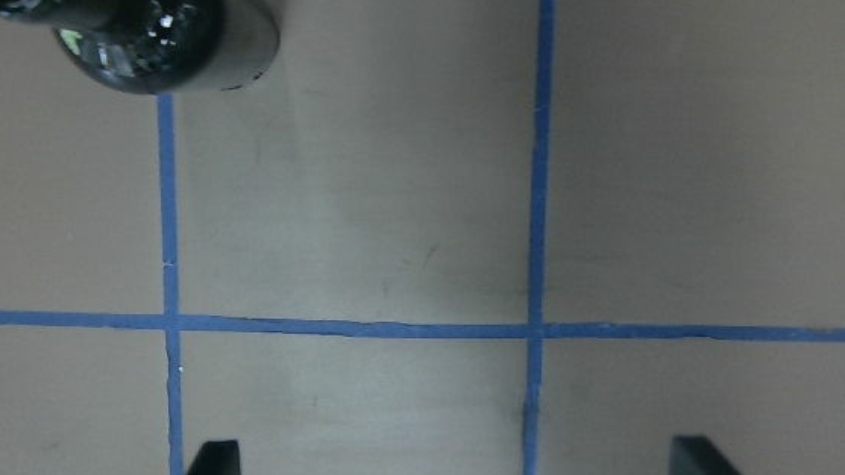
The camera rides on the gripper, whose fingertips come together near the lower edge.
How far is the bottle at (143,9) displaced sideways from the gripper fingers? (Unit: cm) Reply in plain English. With respect to the gripper tips, the lateral displacement of the bottle at (143,9) is 10.4 centimetres left.
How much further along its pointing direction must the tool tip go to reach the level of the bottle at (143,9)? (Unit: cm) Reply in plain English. The along-axis distance from the fingertips to the bottle at (143,9) works out to 10.7 centimetres.
